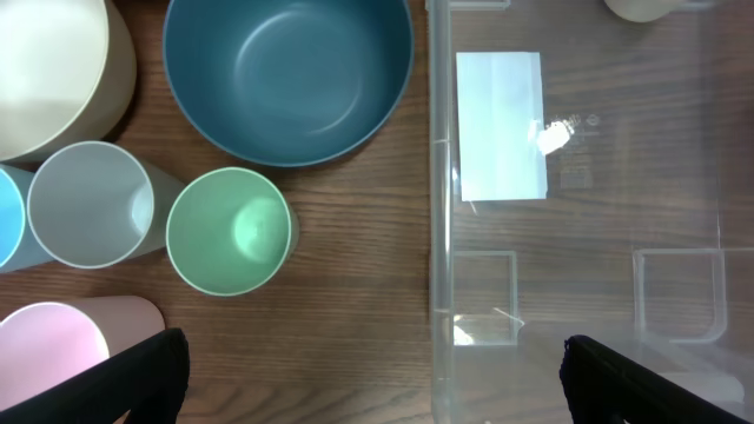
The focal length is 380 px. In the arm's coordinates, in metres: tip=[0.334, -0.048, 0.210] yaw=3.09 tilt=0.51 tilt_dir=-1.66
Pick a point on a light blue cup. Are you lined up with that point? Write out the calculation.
Light blue cup: at (21, 252)
Where the gripper would land: (371, 270)
Gap right in the picture ≈ -0.215 m
Gap up in the picture ≈ 0.016 m
Picture right, in the arm's axes = (cos(yaw), sin(yaw)) = (cos(3.09), sin(3.09)) = (-0.999, 0.052)
Picture up, in the arm's axes = (-sin(yaw), cos(yaw)) = (-0.052, -0.999)
Move = gap right × picture right + gap up × picture up = -0.215 × (-0.999, 0.052) + 0.016 × (-0.052, -0.999) = (0.214, -0.027) m
Target = tip + move = (0.334, -0.048) + (0.214, -0.027) = (0.548, -0.075) m
Distance to move = √(0.214² + (-0.027)²) = 0.216 m
Lined up (within 0.02 m)? 0.216 ≥ 0.02, so no
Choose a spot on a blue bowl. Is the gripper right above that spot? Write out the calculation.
Blue bowl: at (289, 68)
Where the gripper would land: (371, 270)
Gap right in the picture ≈ -0.070 m
Gap up in the picture ≈ 0.167 m
Picture right, in the arm's axes = (cos(yaw), sin(yaw)) = (cos(3.09), sin(3.09)) = (-0.999, 0.052)
Picture up, in the arm's axes = (-sin(yaw), cos(yaw)) = (-0.052, -0.999)
Move = gap right × picture right + gap up × picture up = -0.070 × (-0.999, 0.052) + 0.167 × (-0.052, -0.999) = (0.061, -0.170) m
Target = tip + move = (0.334, -0.048) + (0.061, -0.170) = (0.395, -0.218) m
Distance to move = √(0.061² + (-0.170)²) = 0.181 m
Lined up (within 0.02 m)? 0.181 ≥ 0.02, so no
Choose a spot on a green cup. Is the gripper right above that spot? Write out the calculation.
Green cup: at (231, 222)
Where the gripper would land: (371, 270)
Gap right in the picture ≈ -0.111 m
Gap up in the picture ≈ 0.038 m
Picture right, in the arm's axes = (cos(yaw), sin(yaw)) = (cos(3.09), sin(3.09)) = (-0.999, 0.052)
Picture up, in the arm's axes = (-sin(yaw), cos(yaw)) = (-0.052, -0.999)
Move = gap right × picture right + gap up × picture up = -0.111 × (-0.999, 0.052) + 0.038 × (-0.052, -0.999) = (0.109, -0.044) m
Target = tip + move = (0.334, -0.048) + (0.109, -0.044) = (0.443, -0.092) m
Distance to move = √(0.109² + (-0.044)²) = 0.118 m
Lined up (within 0.02 m)? 0.118 ≥ 0.02, so no
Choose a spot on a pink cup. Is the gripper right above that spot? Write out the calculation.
Pink cup: at (61, 336)
Where the gripper would land: (371, 270)
Gap right in the picture ≈ -0.220 m
Gap up in the picture ≈ -0.045 m
Picture right, in the arm's axes = (cos(yaw), sin(yaw)) = (cos(3.09), sin(3.09)) = (-0.999, 0.052)
Picture up, in the arm's axes = (-sin(yaw), cos(yaw)) = (-0.052, -0.999)
Move = gap right × picture right + gap up × picture up = -0.220 × (-0.999, 0.052) + (-0.045) × (-0.052, -0.999) = (0.222, 0.034) m
Target = tip + move = (0.334, -0.048) + (0.222, 0.034) = (0.556, -0.014) m
Distance to move = √(0.222² + 0.034²) = 0.225 m
Lined up (within 0.02 m)? 0.225 ≥ 0.02, so no
